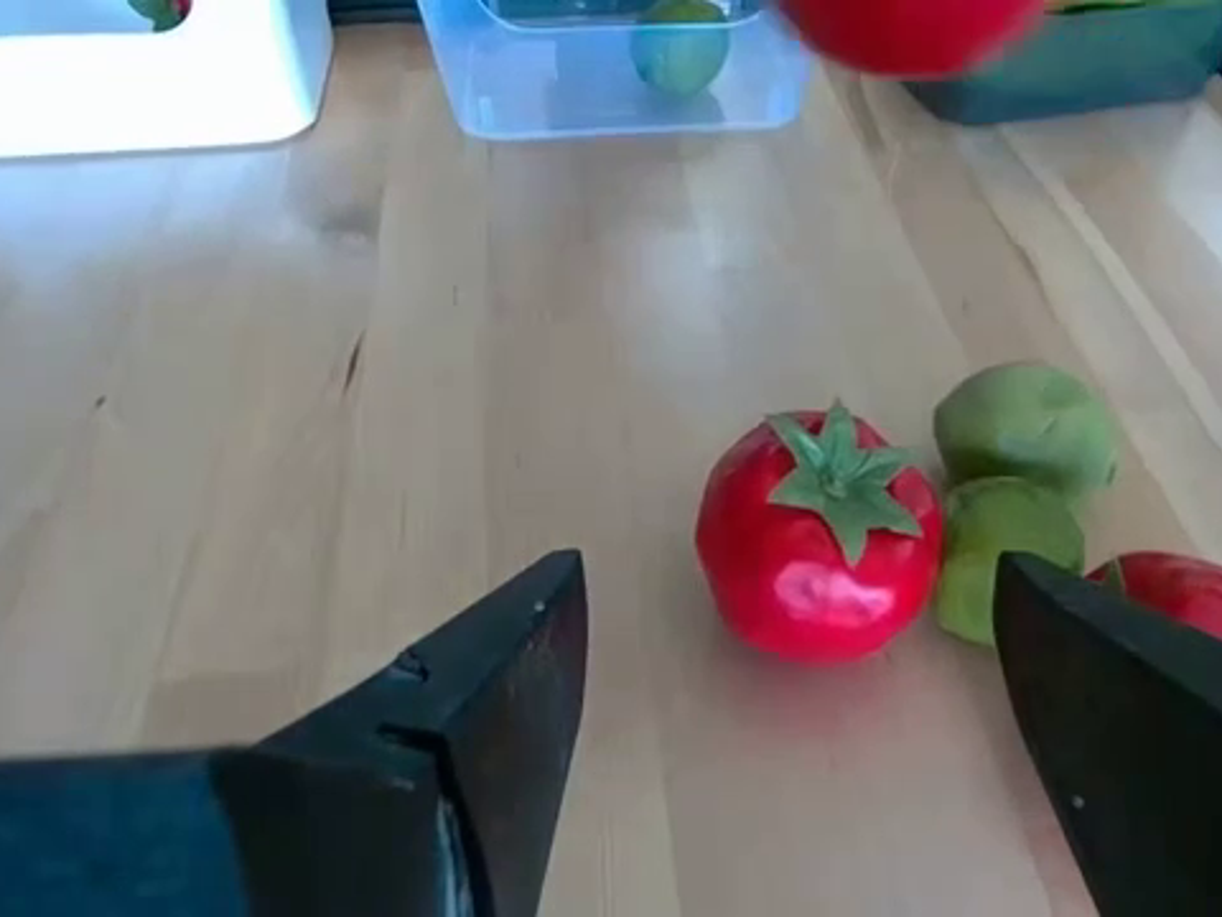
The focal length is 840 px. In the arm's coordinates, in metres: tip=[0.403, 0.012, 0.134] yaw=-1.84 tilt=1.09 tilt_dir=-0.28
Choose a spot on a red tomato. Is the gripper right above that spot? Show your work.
Red tomato: pixel (907, 42)
Spot straight below the gripper: (745, 887)
Error right in the image ≈ 0.023 m
Error up in the image ≈ 0.103 m
Image right, in the arm's axes = (cos(yaw), sin(yaw)) = (cos(-1.84), sin(-1.84)) = (-0.266, -0.964)
Image up, in the arm's axes = (-sin(yaw), cos(yaw)) = (0.964, -0.266)
Move = error right × image right + error up × image up = 0.023 × (-0.266, -0.964) + 0.103 × (0.964, -0.266) = (0.093, -0.050) m
Goal = tip + move = (0.403, 0.012) + (0.093, -0.050) = (0.496, -0.038) m
Length of the move = √(0.093² + (-0.050)²) = 0.106 m
Lined up (within 0.02 m)? 0.106 ≥ 0.02, so no
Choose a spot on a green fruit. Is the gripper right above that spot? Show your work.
Green fruit: pixel (1009, 513)
Spot straight below the gripper: (745, 887)
Error right in the image ≈ 0.074 m
Error up in the image ≈ 0.088 m
Image right, in the arm's axes = (cos(yaw), sin(yaw)) = (cos(-1.84), sin(-1.84)) = (-0.266, -0.964)
Image up, in the arm's axes = (-sin(yaw), cos(yaw)) = (0.964, -0.266)
Move = error right × image right + error up × image up = 0.074 × (-0.266, -0.964) + 0.088 × (0.964, -0.266) = (0.065, -0.095) m
Goal = tip + move = (0.403, 0.012) + (0.065, -0.095) = (0.468, -0.083) m
Length of the move = √(0.065² + (-0.095)²) = 0.115 m
Lined up (within 0.02 m)? 0.115 ≥ 0.02, so no
